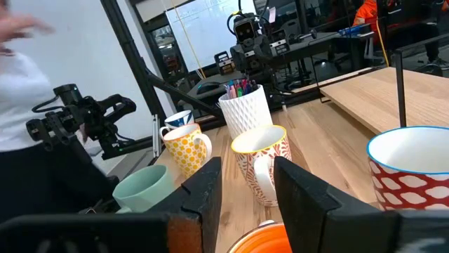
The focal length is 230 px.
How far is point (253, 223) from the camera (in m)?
0.33
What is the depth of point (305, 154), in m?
0.45
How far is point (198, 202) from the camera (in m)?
0.06
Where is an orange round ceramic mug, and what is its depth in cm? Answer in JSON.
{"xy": [267, 239], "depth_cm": 18.3}
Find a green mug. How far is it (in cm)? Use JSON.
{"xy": [137, 200], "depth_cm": 32.1}
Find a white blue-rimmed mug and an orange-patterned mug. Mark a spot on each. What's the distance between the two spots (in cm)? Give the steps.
White blue-rimmed mug: at (181, 119), depth ≈ 62.0 cm
Orange-patterned mug: at (187, 143), depth ≈ 47.1 cm
Offset in the image plane ≈ 7.2 cm
Depth offset = 62.0 − 47.1 = 14.9 cm
Straight-line distance = √(offset in the image plane² + depth offset²) = √(7.2² + 14.9²) = 16.5 cm
